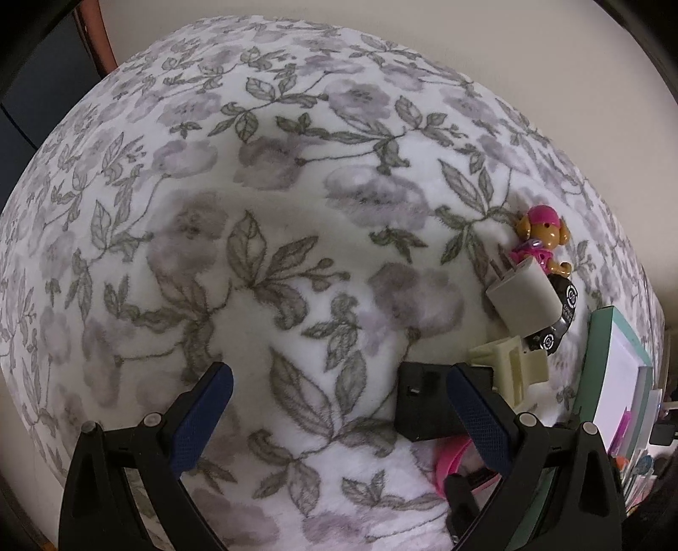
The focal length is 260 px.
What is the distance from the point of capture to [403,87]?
209 mm

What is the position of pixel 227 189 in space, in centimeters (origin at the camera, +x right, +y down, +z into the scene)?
(-7.7, -7.1, 16.0)

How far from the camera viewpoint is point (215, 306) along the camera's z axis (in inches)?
5.60

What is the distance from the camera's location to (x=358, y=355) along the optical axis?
0.145 m

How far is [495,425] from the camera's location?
0.067 meters

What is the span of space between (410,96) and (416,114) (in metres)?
0.035

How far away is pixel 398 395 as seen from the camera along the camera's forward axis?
0.459ft

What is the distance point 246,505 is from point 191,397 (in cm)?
10.3

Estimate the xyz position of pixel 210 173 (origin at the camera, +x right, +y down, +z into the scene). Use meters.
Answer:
(-0.094, -0.088, 0.162)

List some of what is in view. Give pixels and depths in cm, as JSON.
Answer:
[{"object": "floral fleece blanket", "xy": [297, 221], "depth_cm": 16.0}]

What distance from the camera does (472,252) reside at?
16.9 centimetres

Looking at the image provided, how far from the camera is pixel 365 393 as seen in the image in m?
0.141

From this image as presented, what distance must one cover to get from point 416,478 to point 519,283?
0.139 meters

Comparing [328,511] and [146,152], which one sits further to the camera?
[146,152]

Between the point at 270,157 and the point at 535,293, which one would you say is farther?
the point at 270,157

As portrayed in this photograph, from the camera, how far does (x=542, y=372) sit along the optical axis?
0.126 metres

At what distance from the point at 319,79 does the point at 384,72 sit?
0.079 meters

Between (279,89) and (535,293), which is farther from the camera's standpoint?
(279,89)
